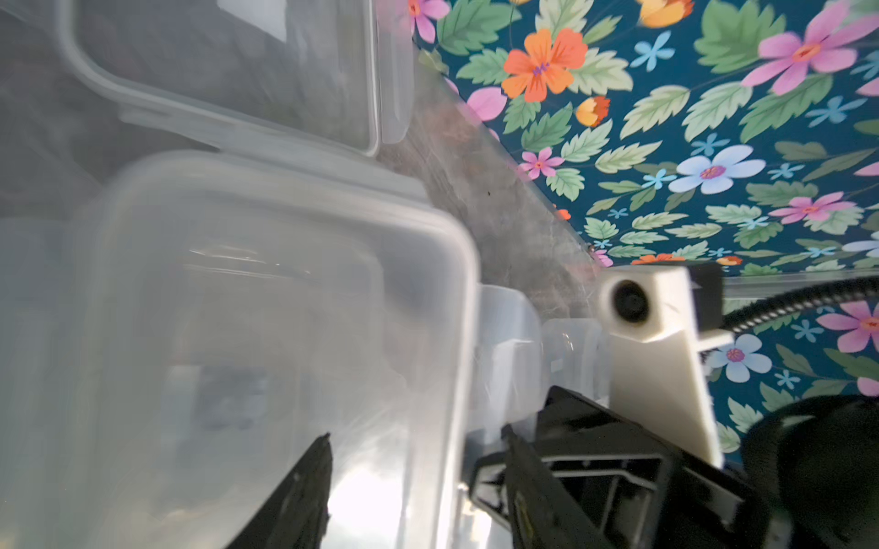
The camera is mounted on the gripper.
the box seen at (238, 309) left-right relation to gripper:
left
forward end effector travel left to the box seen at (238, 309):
9.0 centimetres
